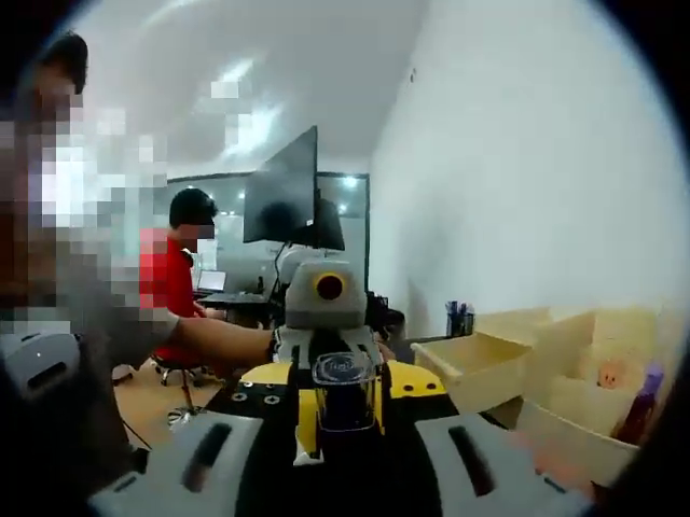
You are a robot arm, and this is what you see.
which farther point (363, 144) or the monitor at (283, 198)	point (363, 144)
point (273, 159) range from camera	0.87 m
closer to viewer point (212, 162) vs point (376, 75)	point (376, 75)
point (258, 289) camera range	2.39 m
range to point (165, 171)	2.28 m
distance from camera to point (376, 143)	2.17 m
